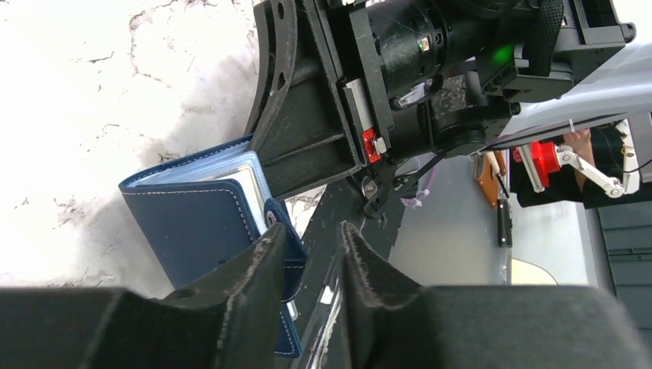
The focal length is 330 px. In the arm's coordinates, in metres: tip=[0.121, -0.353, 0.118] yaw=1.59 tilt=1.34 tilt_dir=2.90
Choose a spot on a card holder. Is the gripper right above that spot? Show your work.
Card holder: pixel (200, 222)
Where the gripper would land: (195, 255)
Error right in the picture ≈ -0.029 m
Error up in the picture ≈ 0.007 m
Picture right, in the arm's axes = (cos(yaw), sin(yaw)) = (cos(1.59), sin(1.59)) = (-0.019, 1.000)
Picture up, in the arm's axes = (-sin(yaw), cos(yaw)) = (-1.000, -0.019)
Move = error right × picture right + error up × picture up = -0.029 × (-0.019, 1.000) + 0.007 × (-1.000, -0.019) = (-0.006, -0.029) m
New position = tip + move = (0.121, -0.353) + (-0.006, -0.029) = (0.115, -0.382) m
Length of the move = √((-0.006)² + (-0.029)²) = 0.030 m
Lined up (within 0.02 m)? 0.030 ≥ 0.02, so no
